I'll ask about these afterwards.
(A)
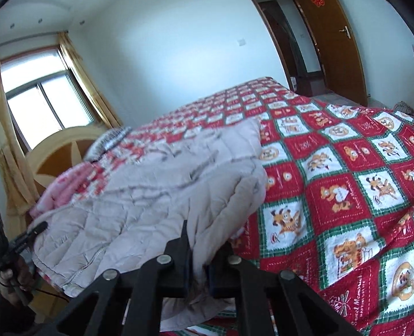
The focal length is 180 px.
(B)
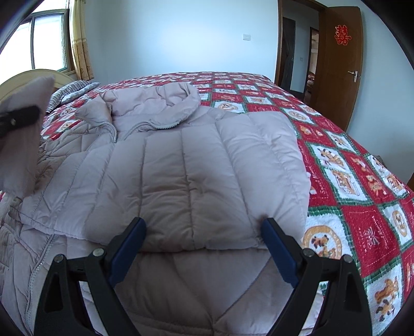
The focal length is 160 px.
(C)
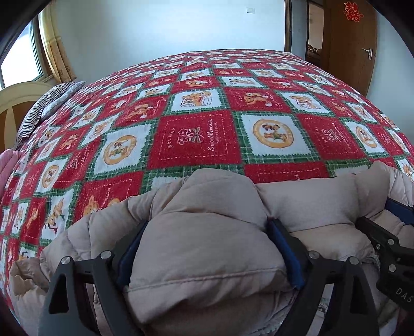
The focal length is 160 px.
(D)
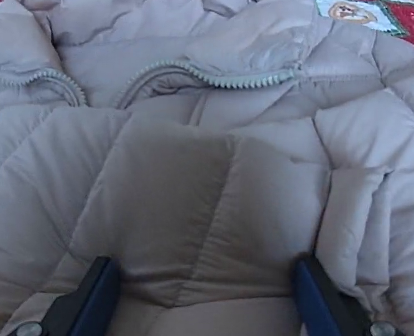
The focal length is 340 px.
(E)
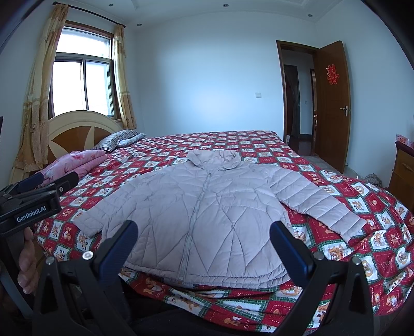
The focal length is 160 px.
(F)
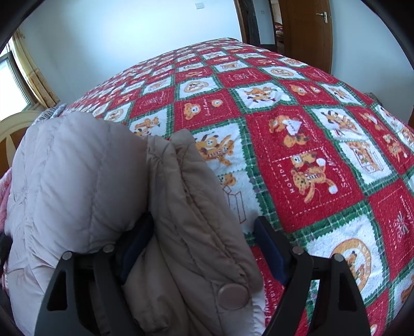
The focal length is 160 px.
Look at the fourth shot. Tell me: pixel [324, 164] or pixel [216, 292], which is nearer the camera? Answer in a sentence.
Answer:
I'd say pixel [216, 292].
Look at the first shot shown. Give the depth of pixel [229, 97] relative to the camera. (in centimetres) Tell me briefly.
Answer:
Maybe 106.2 cm.
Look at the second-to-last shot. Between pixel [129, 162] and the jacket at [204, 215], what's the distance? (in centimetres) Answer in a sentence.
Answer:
It comes to 76.0 cm.
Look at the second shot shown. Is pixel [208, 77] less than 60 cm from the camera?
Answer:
Nope
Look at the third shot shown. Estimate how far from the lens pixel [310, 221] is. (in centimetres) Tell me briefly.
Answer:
Estimated at 9.0 cm.
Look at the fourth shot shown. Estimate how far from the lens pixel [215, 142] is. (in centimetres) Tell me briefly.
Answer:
Estimated at 12.6 cm.
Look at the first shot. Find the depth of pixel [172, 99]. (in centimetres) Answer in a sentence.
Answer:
That's 246.6 cm.
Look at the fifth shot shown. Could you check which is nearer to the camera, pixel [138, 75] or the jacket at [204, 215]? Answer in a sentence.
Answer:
The jacket at [204, 215] is closer to the camera.
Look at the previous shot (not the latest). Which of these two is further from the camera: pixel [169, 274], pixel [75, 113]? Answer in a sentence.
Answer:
Pixel [75, 113] is further away.
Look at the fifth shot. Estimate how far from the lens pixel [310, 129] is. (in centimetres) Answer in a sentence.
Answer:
It's 358.0 cm away.
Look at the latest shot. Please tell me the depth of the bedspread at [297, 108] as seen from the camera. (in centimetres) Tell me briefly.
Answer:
About 17.5 cm.
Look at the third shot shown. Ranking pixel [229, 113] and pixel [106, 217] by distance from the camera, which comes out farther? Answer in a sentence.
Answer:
Pixel [229, 113] is farther.
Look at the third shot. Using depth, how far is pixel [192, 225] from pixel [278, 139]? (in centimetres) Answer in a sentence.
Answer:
My estimate is 14.3 cm.
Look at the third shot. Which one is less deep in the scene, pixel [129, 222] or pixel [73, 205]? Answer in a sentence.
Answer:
Pixel [129, 222] is closest.
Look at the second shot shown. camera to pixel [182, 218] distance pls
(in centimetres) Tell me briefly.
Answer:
Around 11.4 cm.
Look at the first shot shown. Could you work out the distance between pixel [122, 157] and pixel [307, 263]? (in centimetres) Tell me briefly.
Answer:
About 107.0 cm, straight-line.
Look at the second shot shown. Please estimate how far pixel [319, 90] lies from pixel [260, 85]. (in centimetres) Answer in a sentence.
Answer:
I get 206.2 cm.
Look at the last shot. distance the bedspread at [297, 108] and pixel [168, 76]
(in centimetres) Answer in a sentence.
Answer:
My estimate is 34.7 cm.
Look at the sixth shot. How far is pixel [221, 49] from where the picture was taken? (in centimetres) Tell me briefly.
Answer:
Estimated at 47.4 cm.
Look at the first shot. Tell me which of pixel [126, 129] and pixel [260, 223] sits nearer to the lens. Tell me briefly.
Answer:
Pixel [260, 223], it seems.
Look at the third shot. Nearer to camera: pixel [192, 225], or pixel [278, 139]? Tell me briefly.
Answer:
Going with pixel [192, 225].
